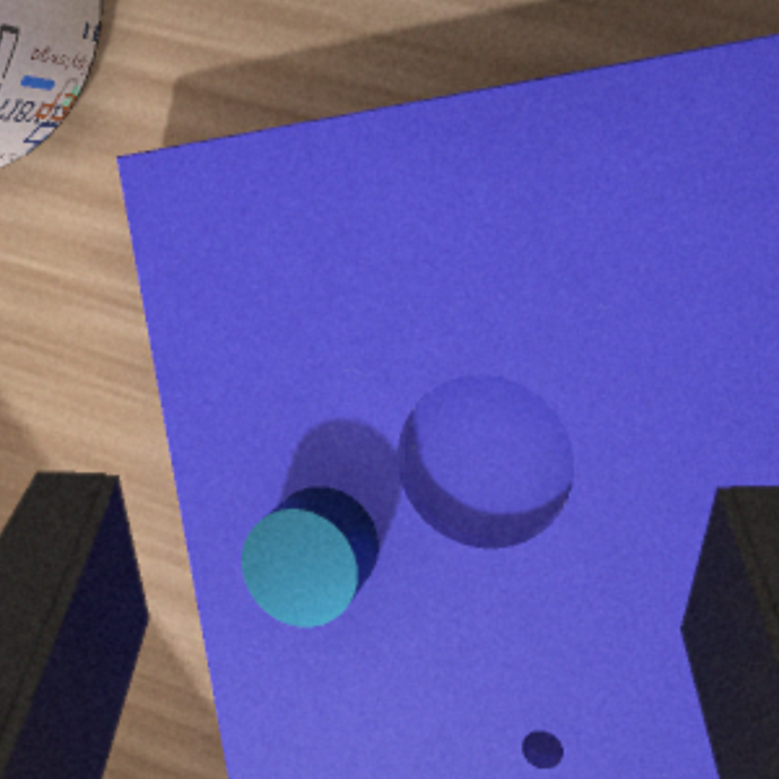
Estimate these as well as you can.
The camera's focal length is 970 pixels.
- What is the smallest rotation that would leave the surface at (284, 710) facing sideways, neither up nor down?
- 90 deg
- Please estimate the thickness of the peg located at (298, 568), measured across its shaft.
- 1 inch
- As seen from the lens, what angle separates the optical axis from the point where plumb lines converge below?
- 19 deg
